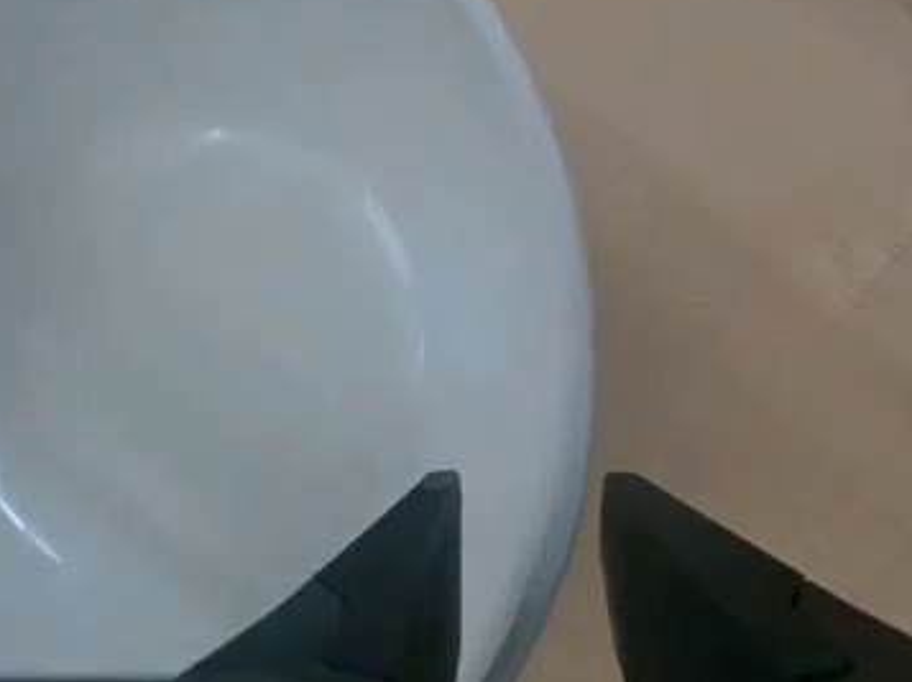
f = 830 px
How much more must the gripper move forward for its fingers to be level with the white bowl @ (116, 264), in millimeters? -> 58 mm
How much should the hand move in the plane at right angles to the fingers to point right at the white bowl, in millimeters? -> Left 77 mm; up 20 mm
